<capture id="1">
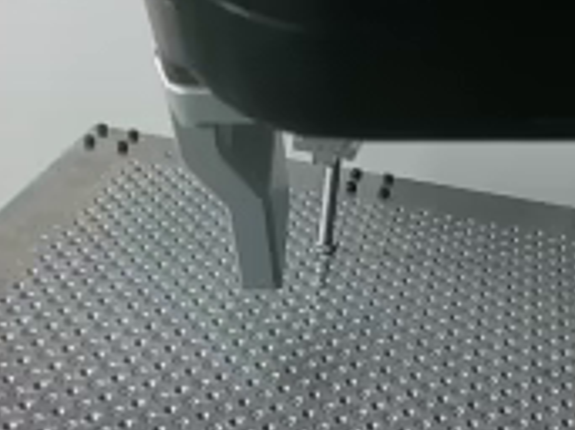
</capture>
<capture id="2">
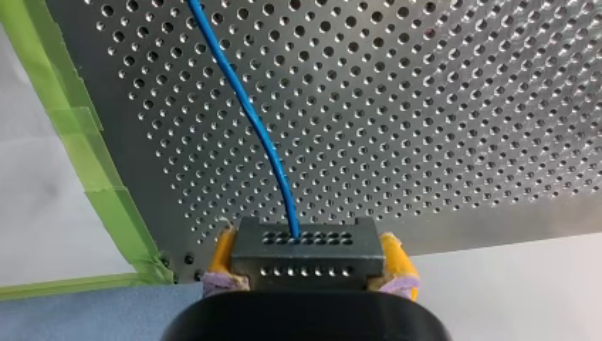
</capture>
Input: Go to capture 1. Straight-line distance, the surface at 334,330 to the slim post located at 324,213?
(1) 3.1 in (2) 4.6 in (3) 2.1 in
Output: 2
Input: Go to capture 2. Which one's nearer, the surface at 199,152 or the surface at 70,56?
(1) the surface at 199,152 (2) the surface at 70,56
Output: 2
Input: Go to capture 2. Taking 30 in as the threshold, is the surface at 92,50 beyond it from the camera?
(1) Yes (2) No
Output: 2
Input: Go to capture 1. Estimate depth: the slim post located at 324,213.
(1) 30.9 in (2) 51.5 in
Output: 1
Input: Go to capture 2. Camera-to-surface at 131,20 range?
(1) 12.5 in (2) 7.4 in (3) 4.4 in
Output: 1
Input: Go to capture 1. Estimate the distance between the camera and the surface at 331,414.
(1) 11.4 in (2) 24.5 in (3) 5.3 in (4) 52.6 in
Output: 2
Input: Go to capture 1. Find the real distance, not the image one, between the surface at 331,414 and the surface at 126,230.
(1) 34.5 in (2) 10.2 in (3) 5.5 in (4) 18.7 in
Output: 2
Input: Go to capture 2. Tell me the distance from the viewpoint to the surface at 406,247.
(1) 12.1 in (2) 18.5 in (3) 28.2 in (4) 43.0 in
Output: 2
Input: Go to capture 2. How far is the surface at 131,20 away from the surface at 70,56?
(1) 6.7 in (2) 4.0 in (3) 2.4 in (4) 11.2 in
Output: 3
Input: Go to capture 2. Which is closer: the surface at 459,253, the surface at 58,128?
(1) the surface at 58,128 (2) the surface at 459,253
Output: 1
